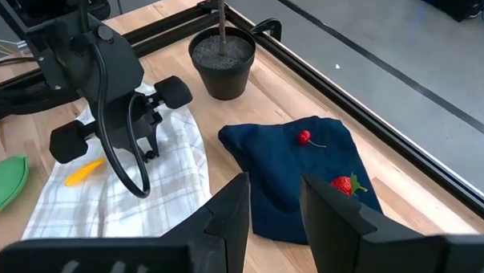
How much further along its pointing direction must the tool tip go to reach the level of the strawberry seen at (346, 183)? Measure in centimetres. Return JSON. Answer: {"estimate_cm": 25.0}
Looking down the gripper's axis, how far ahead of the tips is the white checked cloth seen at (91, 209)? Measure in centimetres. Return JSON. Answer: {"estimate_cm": 22.4}
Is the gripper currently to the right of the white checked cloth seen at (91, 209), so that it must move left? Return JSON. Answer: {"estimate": true}
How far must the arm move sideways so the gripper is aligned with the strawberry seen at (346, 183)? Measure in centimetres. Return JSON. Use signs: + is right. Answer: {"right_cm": 13.1}
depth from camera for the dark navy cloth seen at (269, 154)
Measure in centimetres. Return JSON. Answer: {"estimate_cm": 41.8}
